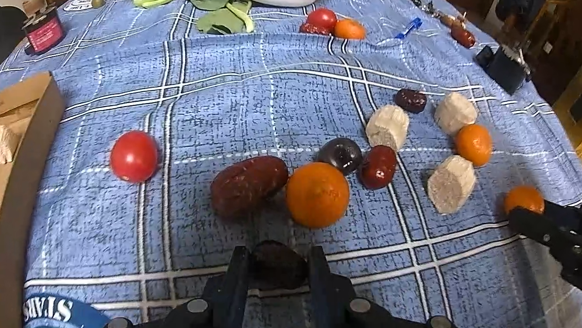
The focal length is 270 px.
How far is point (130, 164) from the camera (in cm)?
13.3
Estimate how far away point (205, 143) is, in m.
0.17
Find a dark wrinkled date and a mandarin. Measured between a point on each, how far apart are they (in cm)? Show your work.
Dark wrinkled date: at (252, 180), depth ~ 13.0 cm
Mandarin: at (318, 194), depth ~ 12.7 cm
Gap across the image ~ 3.2 cm
Depth gap = 13.0 - 12.7 = 0.3 cm
Total distance = sqrt(gap across the image**2 + depth gap**2) = sqrt(3.2**2 + 0.3**2) = 3.2 cm
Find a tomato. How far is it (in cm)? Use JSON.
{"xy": [133, 153], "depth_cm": 13.3}
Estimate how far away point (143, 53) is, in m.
0.20
